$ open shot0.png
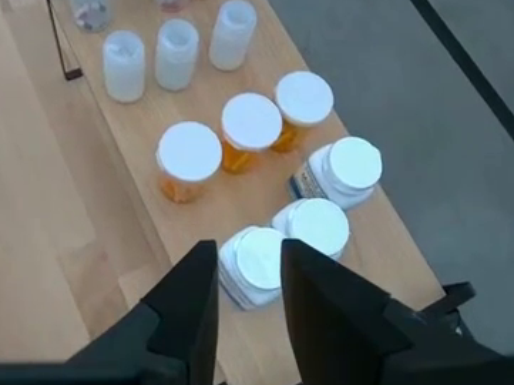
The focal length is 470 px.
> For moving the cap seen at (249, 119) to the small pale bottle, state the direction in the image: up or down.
up
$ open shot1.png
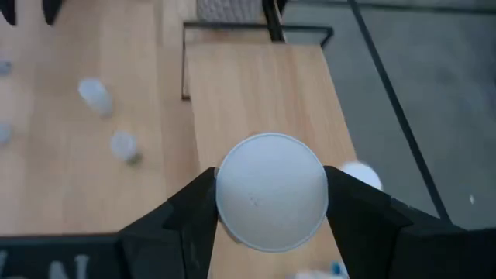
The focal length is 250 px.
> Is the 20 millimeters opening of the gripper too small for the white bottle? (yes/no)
Yes.
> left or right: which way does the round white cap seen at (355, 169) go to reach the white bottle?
left
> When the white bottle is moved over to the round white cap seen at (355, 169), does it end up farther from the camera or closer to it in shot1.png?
closer
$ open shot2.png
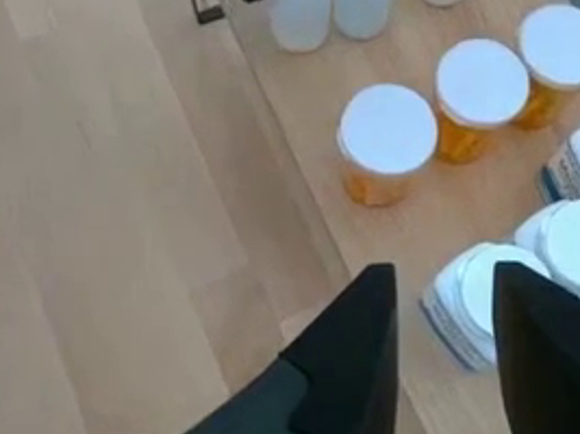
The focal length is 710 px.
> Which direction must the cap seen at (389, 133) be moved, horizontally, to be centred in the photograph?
left
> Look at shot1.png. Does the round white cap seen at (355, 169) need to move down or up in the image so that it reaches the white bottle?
up
